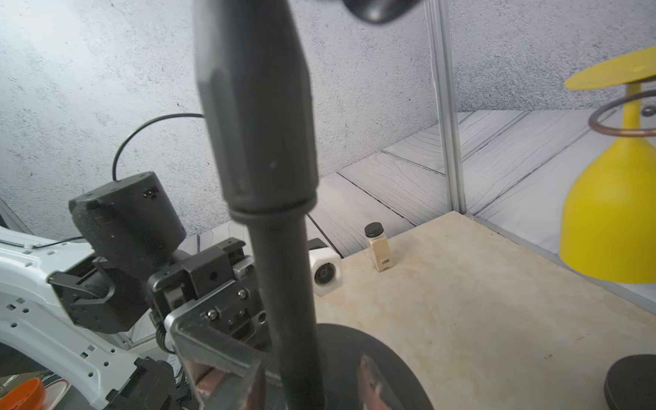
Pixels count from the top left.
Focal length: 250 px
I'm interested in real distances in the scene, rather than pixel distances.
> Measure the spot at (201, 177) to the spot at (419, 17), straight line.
0.597 meters
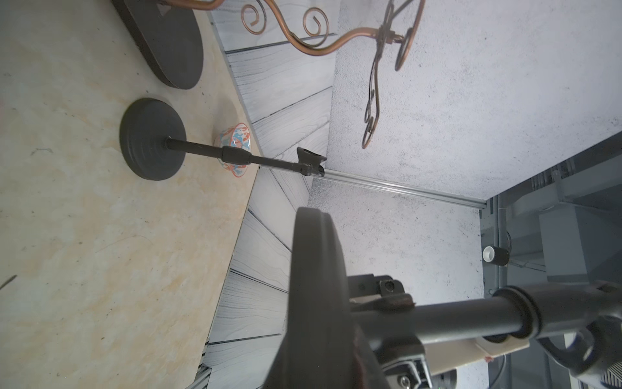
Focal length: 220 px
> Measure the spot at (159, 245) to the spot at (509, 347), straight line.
0.485 meters
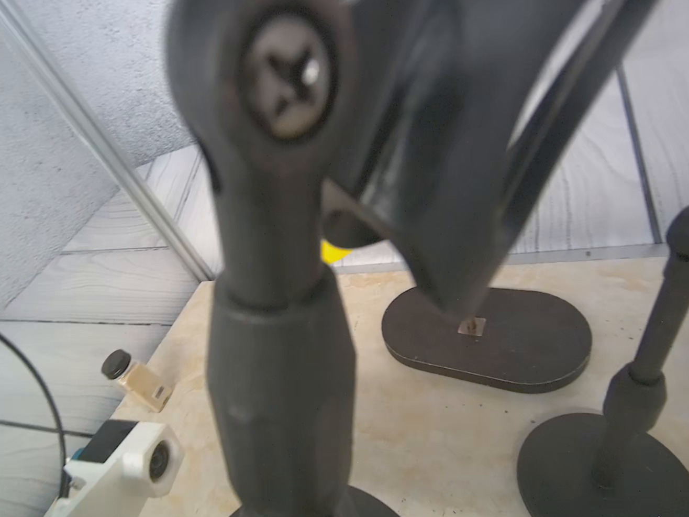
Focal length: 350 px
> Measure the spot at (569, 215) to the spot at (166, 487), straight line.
0.511 meters
